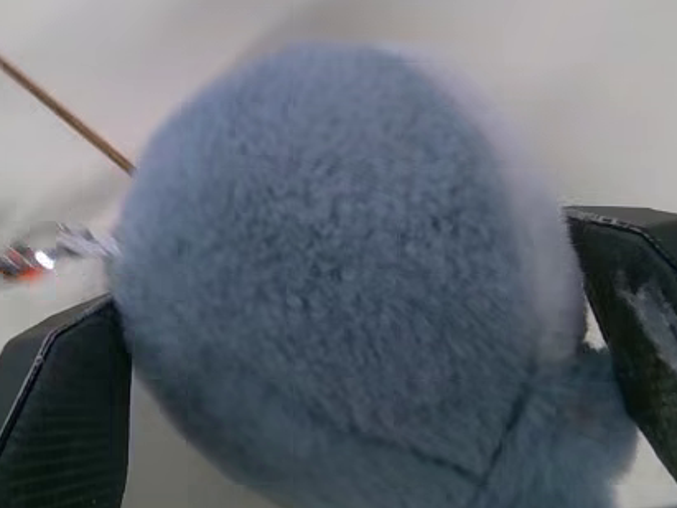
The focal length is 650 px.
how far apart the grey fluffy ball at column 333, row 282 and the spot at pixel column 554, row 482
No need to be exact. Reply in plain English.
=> A string stretched from the grey fluffy ball at column 333, row 282 to the spot at pixel column 554, row 482 would measure 3 cm.
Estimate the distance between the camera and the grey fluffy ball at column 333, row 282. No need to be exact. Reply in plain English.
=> The distance between the lens and the grey fluffy ball at column 333, row 282 is 8 cm.
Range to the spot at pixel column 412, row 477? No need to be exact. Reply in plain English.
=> The spot at pixel column 412, row 477 lies at roughly 8 cm from the camera.
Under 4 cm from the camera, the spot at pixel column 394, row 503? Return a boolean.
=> false
